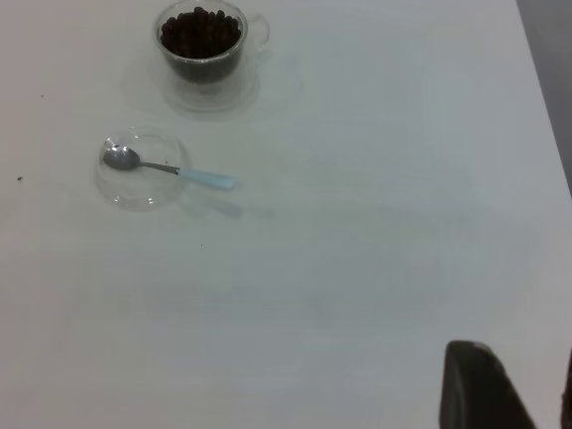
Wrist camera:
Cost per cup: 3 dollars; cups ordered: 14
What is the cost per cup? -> The cost per cup is 3 dollars.
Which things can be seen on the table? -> Cup of dark beans, clear dish, spoon
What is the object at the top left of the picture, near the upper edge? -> A clear cup of dark beans
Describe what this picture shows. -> A pale tabletop holds a clear cup of dark brown beans and a small clear dish with a spoon resting on it, with dark gripper parts at the lower right edge.
How far from the camera would you say the point at [418, 252] is? Give it in centimeters. -> 52.6 centimeters
